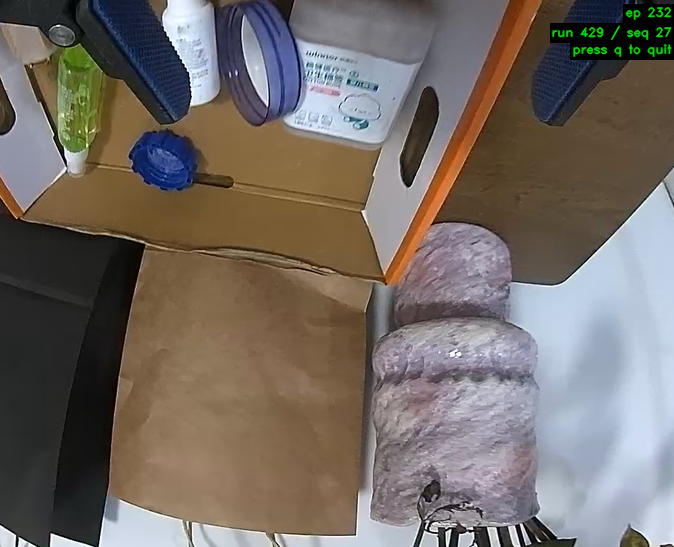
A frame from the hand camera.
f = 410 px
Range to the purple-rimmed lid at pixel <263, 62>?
About 16.0 cm
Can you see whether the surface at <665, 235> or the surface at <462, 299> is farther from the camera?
The surface at <665, 235>
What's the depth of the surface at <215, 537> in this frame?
About 28.8 cm
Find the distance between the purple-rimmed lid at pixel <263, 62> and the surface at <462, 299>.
About 21.7 cm
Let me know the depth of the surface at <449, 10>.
About 14.6 cm
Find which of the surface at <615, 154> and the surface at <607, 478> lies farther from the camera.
The surface at <607, 478>
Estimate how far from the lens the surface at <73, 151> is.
About 25.1 cm
